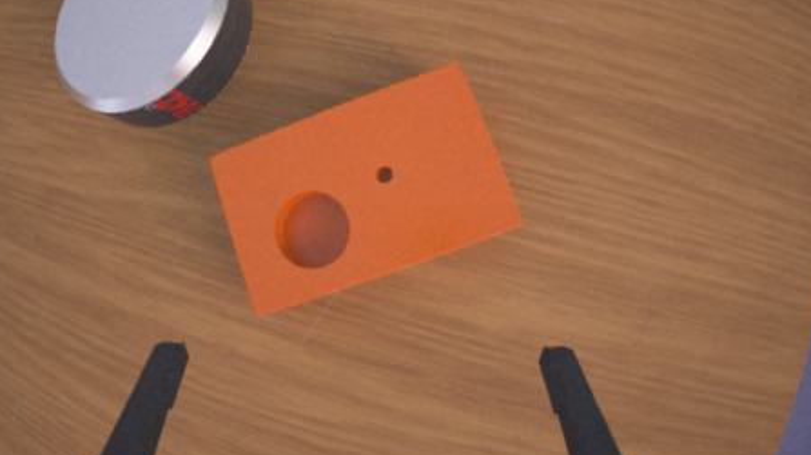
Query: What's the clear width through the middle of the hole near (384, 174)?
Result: 0.5 centimetres.
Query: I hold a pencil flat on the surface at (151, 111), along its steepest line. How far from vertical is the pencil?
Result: 1 deg.
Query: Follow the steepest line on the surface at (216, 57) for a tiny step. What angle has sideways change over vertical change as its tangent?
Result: 0 deg.
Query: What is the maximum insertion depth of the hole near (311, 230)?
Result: 0.9 centimetres.
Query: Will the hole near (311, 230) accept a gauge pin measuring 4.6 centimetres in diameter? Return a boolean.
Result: False
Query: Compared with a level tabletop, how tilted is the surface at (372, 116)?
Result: 0 deg.
